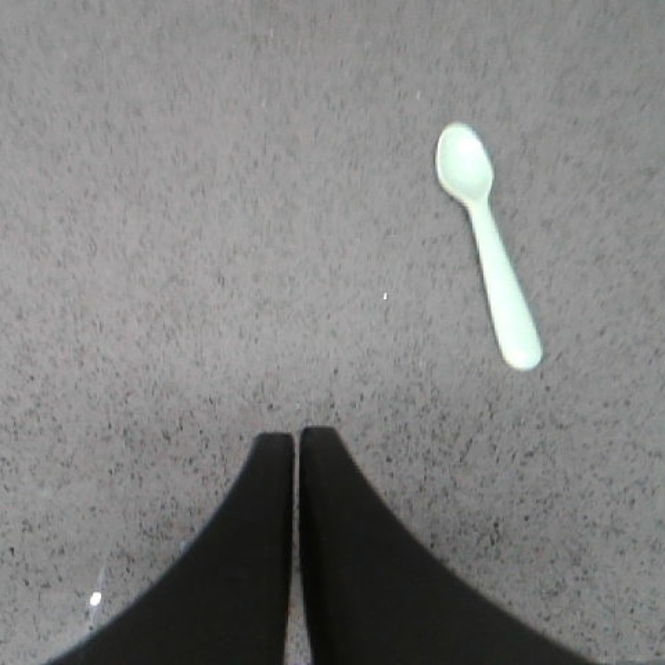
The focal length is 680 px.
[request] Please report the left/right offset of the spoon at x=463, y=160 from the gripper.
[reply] right 4.3 in
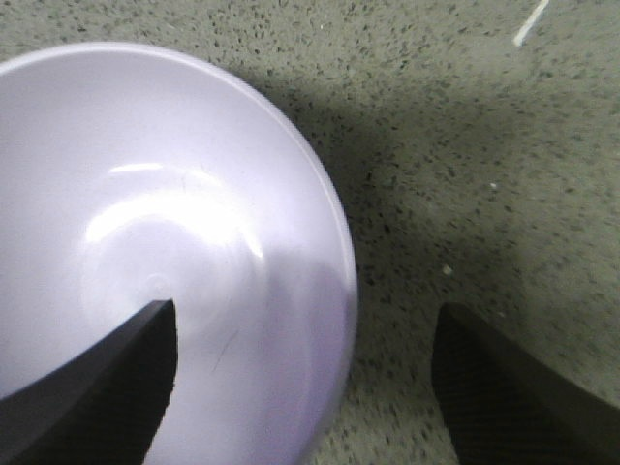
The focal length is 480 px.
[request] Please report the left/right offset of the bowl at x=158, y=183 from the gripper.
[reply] left 2.1 in
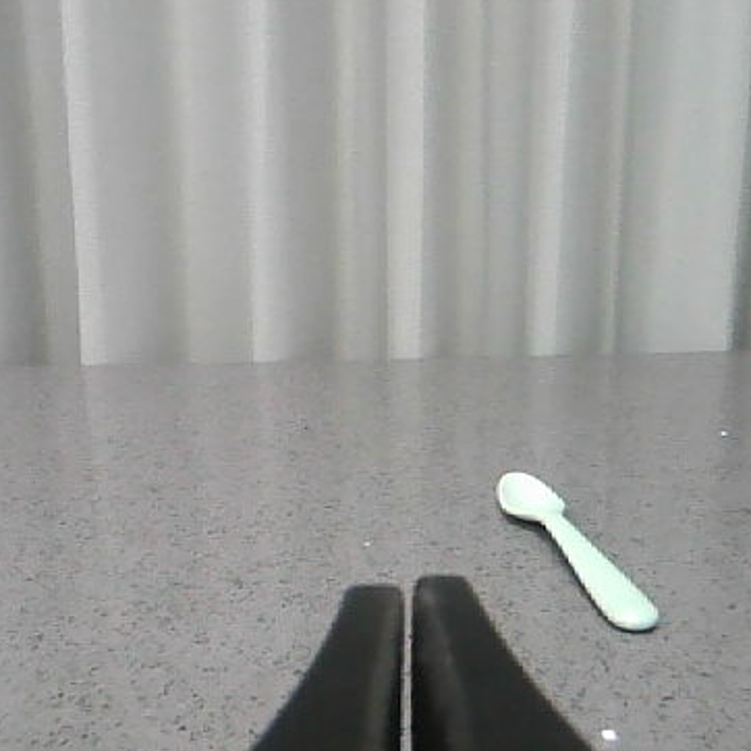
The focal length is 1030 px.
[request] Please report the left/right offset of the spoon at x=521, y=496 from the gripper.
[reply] right 2.7 in
